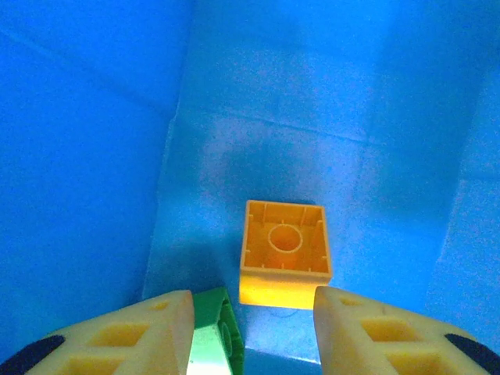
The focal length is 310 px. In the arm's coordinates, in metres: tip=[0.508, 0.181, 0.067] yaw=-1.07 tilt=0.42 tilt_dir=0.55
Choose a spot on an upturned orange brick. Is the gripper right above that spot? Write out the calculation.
Upturned orange brick: at (283, 254)
Spot straight below the gripper: (255, 284)
Error right in the image ≈ 0.011 m
Error up in the image ≈ 0.009 m
Image right, in the arm's axes = (cos(yaw), sin(yaw)) = (cos(-1.07), sin(-1.07)) = (0.480, -0.877)
Image up, in the arm's axes = (-sin(yaw), cos(yaw)) = (0.877, 0.480)
Move = error right × image right + error up × image up = 0.011 × (0.480, -0.877) + 0.009 × (0.877, 0.480) = (0.013, -0.005) m
New position = tip + move = (0.508, 0.181) + (0.013, -0.005) = (0.521, 0.176) m
Length of the move = √(0.013² + (-0.005)²) = 0.014 m
Lined up (within 0.02 m)? 0.014 < 0.02, so yes
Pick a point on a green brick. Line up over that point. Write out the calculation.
Green brick: at (217, 332)
Spot straight below the gripper: (255, 284)
Error right in the image ≈ -0.013 m
Error up in the image ≈ -0.015 m
Image right, in the arm's axes = (cos(yaw), sin(yaw)) = (cos(-1.07), sin(-1.07)) = (0.480, -0.877)
Image up, in the arm's axes = (-sin(yaw), cos(yaw)) = (0.877, 0.480)
Move = error right × image right + error up × image up = -0.013 × (0.480, -0.877) + (-0.015) × (0.877, 0.480) = (-0.019, 0.004) m
New position = tip + move = (0.508, 0.181) + (-0.019, 0.004) = (0.489, 0.185) m
Length of the move = √((-0.019)² + 0.004²) = 0.019 m
Lined up before the move (within 0.02 m)? 0.019 < 0.02, so yes
